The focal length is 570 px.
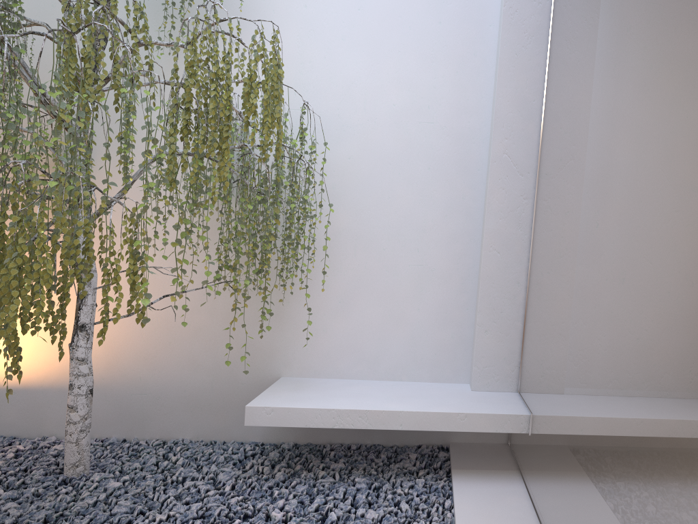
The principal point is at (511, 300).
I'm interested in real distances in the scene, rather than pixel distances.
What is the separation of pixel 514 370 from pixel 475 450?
563 mm

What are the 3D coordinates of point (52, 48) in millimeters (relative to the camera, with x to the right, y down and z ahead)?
(-2611, -1423, 3231)

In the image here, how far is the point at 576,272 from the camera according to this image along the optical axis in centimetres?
233

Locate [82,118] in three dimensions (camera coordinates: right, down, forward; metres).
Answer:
(-1.53, -0.65, 2.03)

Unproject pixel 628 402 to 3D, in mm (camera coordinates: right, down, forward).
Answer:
(338, 286, 1620)

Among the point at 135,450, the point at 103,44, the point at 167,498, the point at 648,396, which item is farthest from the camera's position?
the point at 135,450

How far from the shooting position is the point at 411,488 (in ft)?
9.98

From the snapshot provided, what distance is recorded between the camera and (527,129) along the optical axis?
3424 mm

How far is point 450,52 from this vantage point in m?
3.51

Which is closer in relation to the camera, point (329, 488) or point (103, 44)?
point (103, 44)

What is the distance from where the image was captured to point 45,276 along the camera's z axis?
1.84 meters

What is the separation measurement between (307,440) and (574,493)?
213 cm

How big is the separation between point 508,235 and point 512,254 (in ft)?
0.37

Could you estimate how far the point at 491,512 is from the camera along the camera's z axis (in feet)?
8.95

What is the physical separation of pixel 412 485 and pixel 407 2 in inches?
111

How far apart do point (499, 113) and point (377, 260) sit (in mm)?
1147

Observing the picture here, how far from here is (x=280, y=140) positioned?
2703mm

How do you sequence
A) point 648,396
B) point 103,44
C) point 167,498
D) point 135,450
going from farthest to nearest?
point 135,450, point 167,498, point 103,44, point 648,396

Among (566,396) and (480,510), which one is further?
(480,510)

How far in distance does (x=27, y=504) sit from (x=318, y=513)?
1.28 meters

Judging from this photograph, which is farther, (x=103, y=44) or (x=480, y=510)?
(x=480, y=510)

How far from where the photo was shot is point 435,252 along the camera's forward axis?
3602mm

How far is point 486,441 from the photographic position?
3741mm
